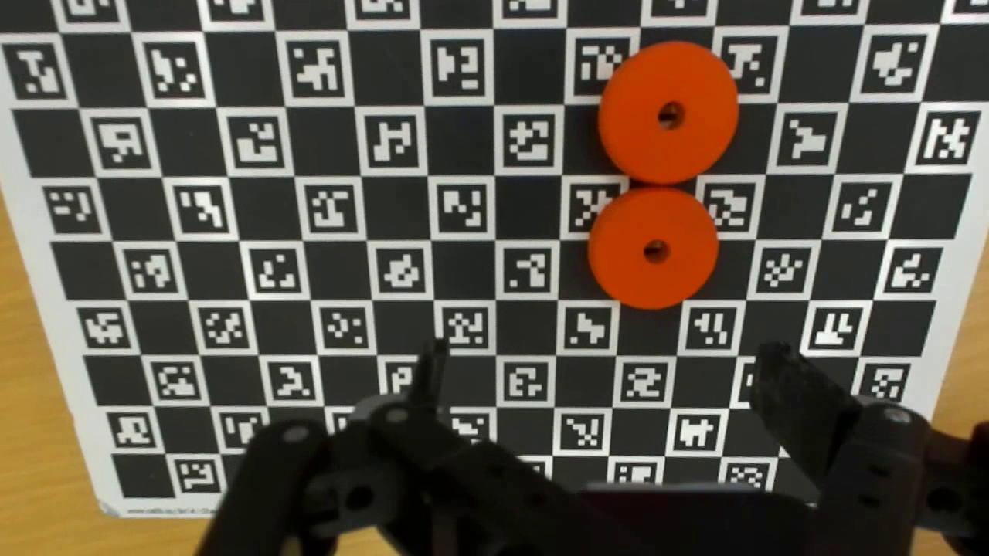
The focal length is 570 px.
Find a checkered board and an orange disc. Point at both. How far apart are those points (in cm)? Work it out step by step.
Checkered board: at (310, 178), depth: about 17.0 cm
Orange disc: at (667, 116), depth: about 16.1 cm
Gap across the image: about 10.5 cm
Depth gap = 17.0 - 16.1 = 0.9 cm
Total distance = sqrt(gap across the image^2 + depth gap^2) = sqrt(10.5^2 + 0.9^2) = 10.5 cm
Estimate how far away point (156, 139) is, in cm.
16.7
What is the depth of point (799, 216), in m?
0.171
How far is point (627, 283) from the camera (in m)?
0.168
